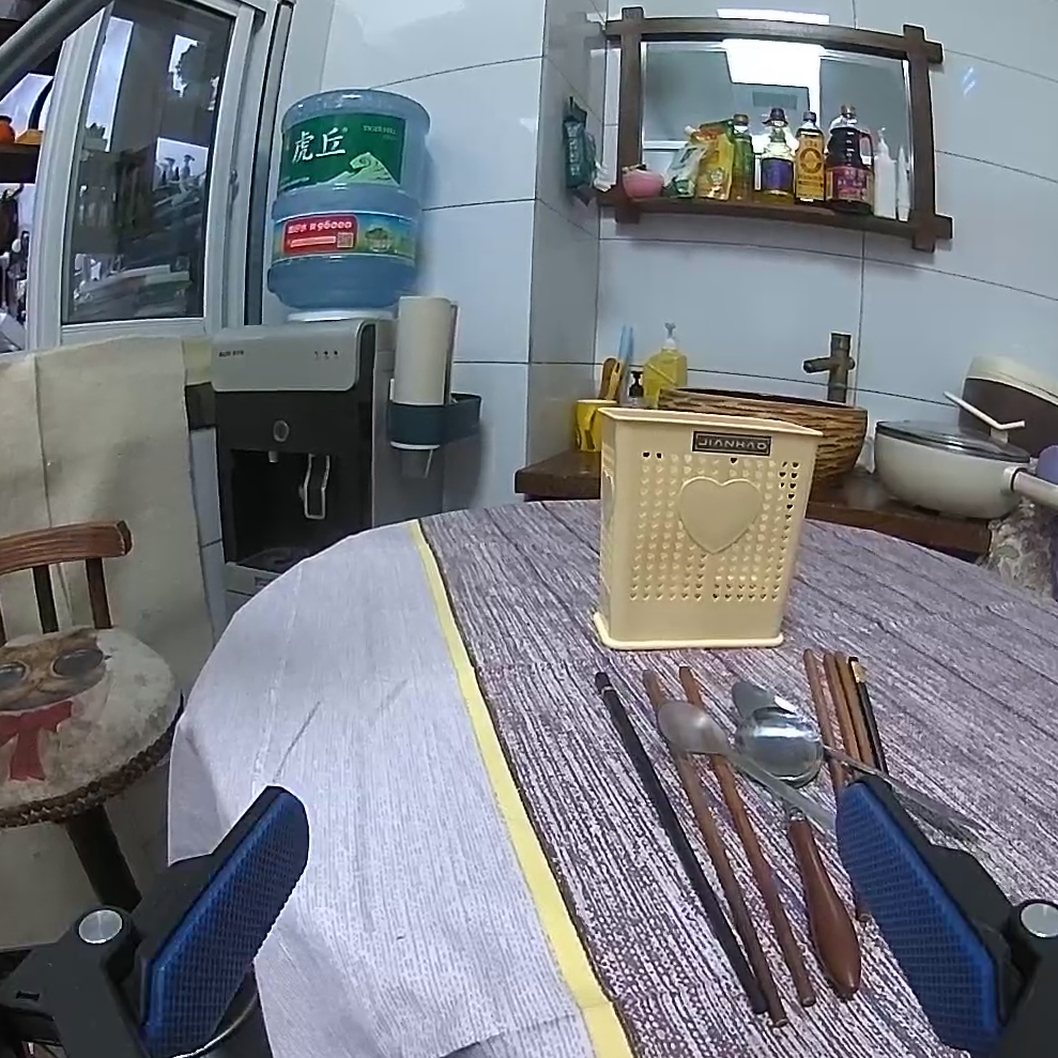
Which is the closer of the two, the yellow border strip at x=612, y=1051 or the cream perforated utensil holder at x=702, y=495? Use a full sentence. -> Out of the yellow border strip at x=612, y=1051 and the cream perforated utensil holder at x=702, y=495, closest to the camera is the yellow border strip.
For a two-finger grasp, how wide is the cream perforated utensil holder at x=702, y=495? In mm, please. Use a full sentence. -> The width across the cream perforated utensil holder at x=702, y=495 works out to 136 millimeters.
